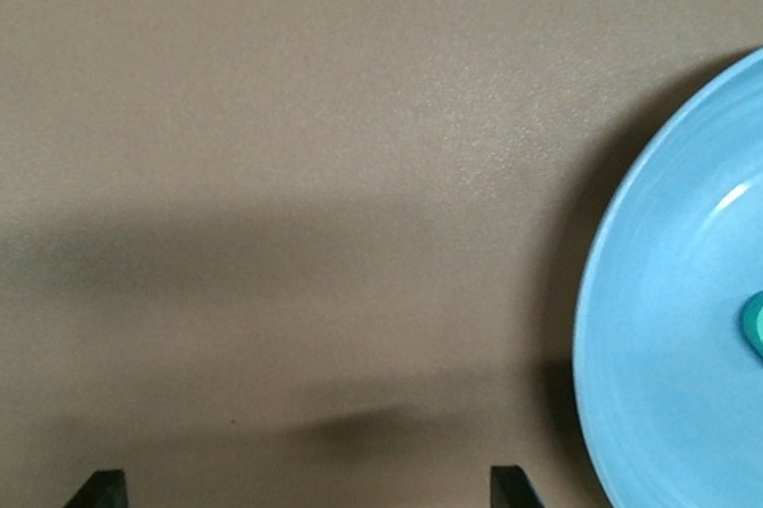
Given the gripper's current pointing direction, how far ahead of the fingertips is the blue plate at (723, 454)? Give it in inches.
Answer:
1.6
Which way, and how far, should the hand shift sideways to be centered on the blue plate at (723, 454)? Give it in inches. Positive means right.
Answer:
5.4
